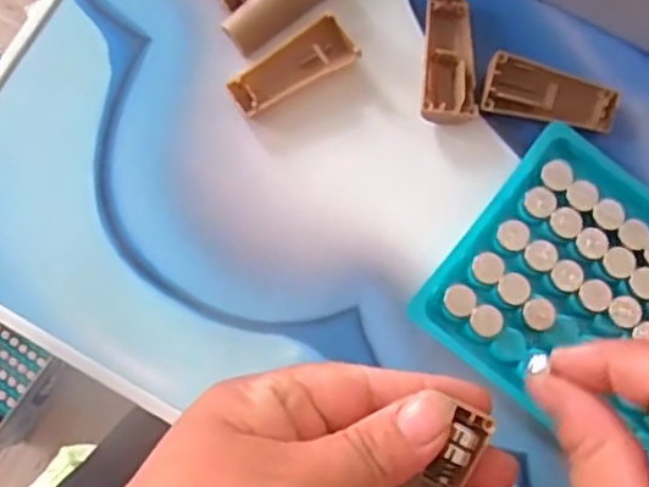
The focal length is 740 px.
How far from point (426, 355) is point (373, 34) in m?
0.12

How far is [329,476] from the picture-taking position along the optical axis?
0.20 m

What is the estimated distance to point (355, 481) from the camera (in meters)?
0.20

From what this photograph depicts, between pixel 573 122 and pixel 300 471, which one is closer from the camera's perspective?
pixel 300 471

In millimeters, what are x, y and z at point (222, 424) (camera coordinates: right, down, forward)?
(-29, 51, 211)

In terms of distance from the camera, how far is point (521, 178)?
27.7 centimetres

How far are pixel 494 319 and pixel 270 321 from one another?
0.08 m

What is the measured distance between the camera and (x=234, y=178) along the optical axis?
27.5 cm

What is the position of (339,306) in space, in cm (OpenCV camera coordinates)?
(0.5, 2.3, 27.1)

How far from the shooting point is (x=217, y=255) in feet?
0.89

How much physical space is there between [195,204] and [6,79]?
0.09 meters

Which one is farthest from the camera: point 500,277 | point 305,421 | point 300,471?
point 500,277

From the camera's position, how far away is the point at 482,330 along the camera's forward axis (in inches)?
10.36

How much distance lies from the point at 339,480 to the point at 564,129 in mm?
157

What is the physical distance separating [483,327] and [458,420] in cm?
4.6

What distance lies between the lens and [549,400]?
225mm

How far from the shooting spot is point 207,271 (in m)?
0.27

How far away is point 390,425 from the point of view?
21.6 centimetres

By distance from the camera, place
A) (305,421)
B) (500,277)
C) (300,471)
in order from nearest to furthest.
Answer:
(300,471) → (305,421) → (500,277)

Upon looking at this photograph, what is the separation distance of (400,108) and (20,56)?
5.76 inches

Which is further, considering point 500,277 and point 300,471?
point 500,277

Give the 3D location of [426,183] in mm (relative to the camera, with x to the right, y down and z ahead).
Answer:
(38, -23, 282)

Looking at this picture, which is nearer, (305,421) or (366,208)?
(305,421)
